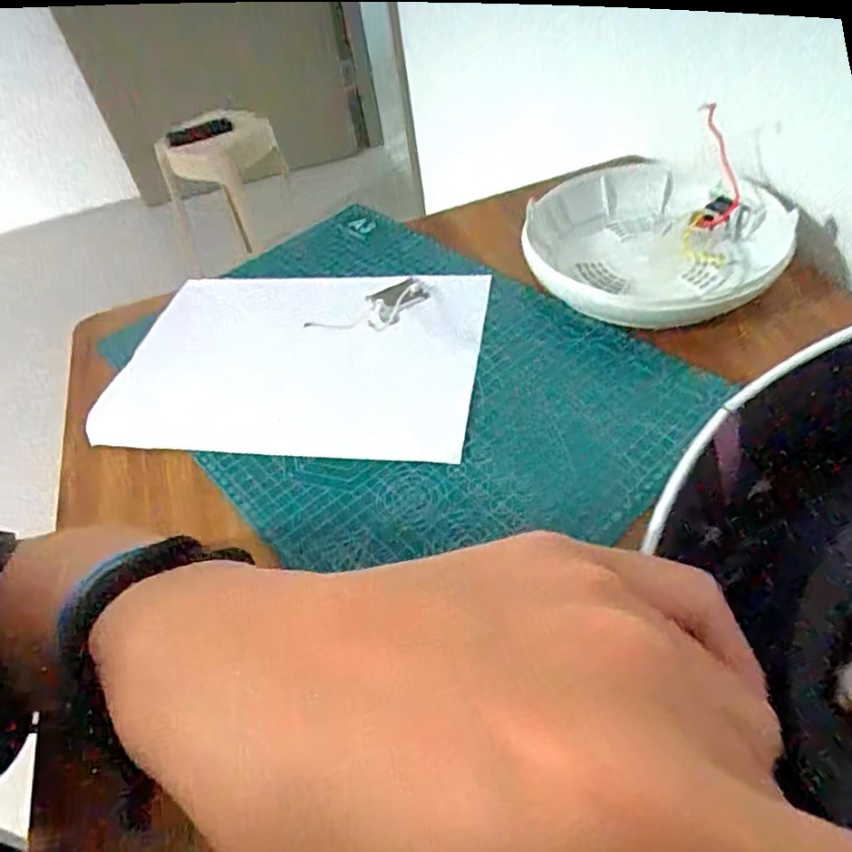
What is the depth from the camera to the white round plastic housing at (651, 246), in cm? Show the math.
Edge pixels: (522, 226), (795, 251)
Real size across the line of sight ≈ 22.9 cm
Apparent size = √((795 - 522)² + (251 - 226)²) = 274 px
Focal length ≈ 620 px
Depth = focal length × real size / apparent size = 620 × 22.9 / 274 = 51.8 cm
